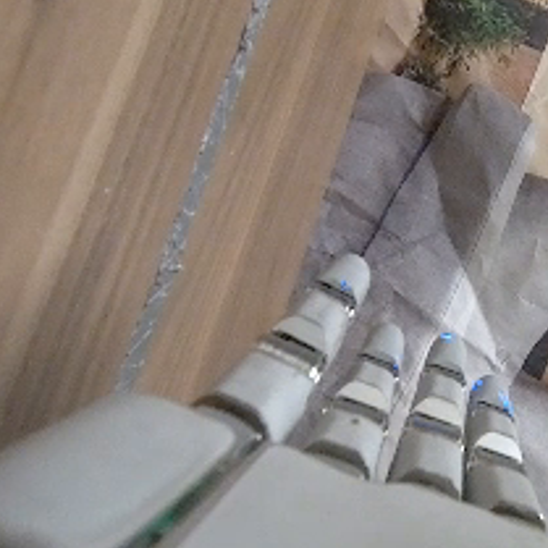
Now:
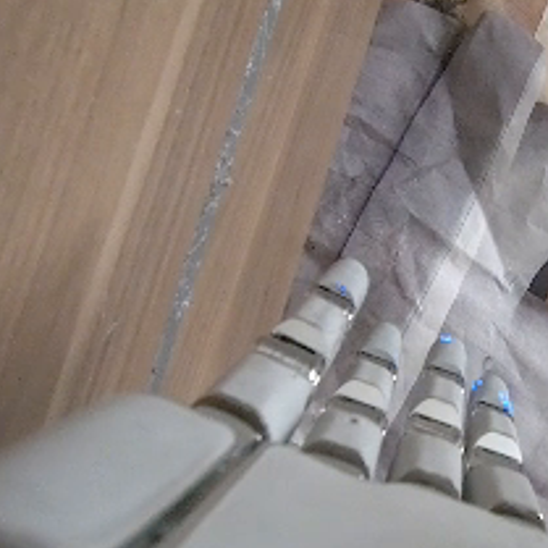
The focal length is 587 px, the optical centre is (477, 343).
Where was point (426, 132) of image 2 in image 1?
[410, 205]
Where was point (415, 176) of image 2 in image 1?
[399, 252]
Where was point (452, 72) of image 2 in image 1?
[437, 144]
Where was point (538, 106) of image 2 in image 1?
[528, 177]
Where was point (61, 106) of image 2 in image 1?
out of view
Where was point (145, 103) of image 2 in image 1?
[58, 182]
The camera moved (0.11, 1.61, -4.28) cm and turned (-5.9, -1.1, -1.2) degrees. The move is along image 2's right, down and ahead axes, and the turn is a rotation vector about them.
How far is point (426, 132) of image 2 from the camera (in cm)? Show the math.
Match in image 1: (410, 205)
Lens distortion: small, but non-square pixels can throw off triangulation
Depth ~ 57.9 cm
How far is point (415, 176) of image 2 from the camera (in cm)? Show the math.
Match in image 1: (399, 252)
Lens distortion: small, but non-square pixels can throw off triangulation
Depth ~ 57.7 cm
